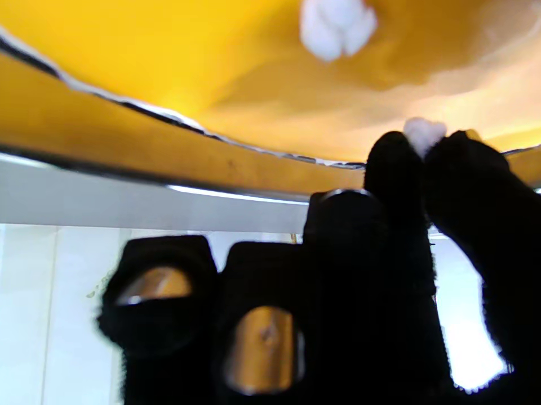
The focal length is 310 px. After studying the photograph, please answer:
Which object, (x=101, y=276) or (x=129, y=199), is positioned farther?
(x=101, y=276)

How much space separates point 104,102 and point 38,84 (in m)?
0.014

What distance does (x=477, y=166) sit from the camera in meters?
0.068

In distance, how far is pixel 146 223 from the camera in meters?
0.371

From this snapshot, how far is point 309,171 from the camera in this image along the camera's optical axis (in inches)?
5.33

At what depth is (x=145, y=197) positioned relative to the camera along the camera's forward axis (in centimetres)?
23.1

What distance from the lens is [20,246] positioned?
340 mm

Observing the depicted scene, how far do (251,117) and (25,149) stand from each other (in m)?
0.053

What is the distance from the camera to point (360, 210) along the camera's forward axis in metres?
0.071

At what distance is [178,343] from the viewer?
0.216 ft

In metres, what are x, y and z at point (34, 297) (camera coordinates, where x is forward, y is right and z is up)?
(0.345, -0.241, -0.098)

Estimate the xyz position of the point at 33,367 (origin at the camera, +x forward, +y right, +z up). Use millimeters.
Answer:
(340, -239, -168)

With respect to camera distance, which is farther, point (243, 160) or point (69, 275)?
point (69, 275)

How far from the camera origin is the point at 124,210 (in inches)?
11.04

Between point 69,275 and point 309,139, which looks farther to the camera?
point 69,275

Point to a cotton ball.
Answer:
[422, 134]
